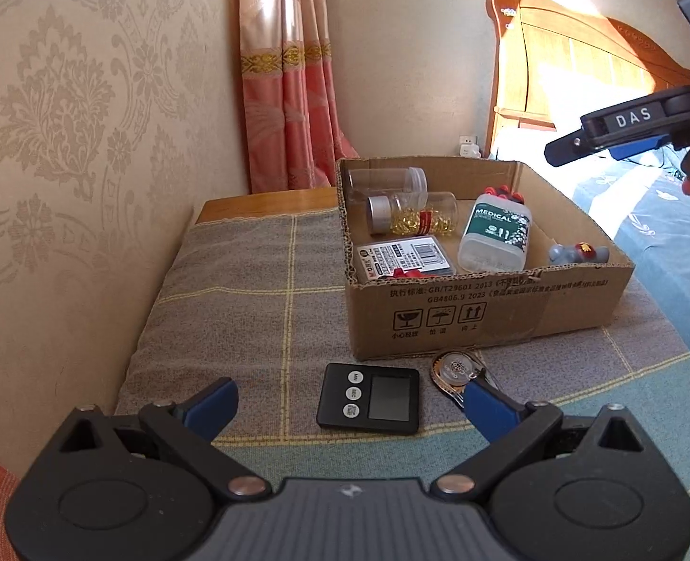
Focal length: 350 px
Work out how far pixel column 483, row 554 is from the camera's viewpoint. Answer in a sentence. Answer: It's about 0.039 m away.
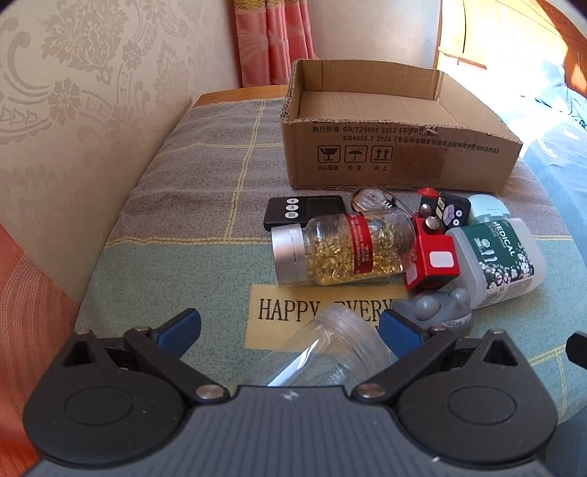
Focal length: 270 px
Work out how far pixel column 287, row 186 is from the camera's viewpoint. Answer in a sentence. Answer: It's about 0.278 m away.
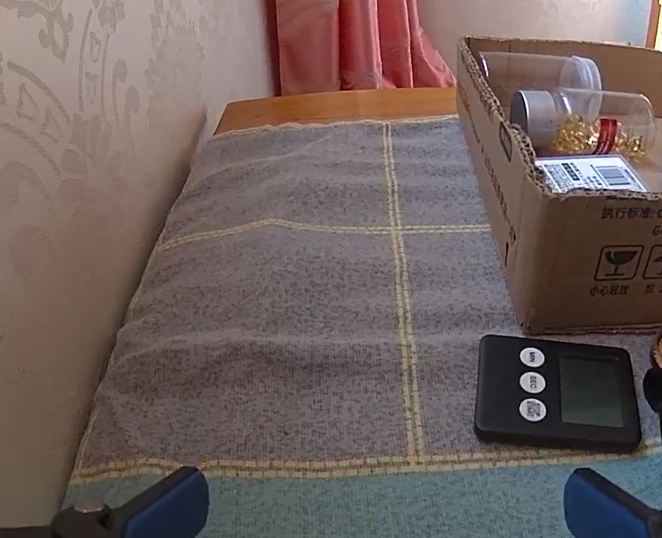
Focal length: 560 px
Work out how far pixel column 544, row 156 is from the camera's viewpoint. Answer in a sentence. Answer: It's about 0.312 m away.
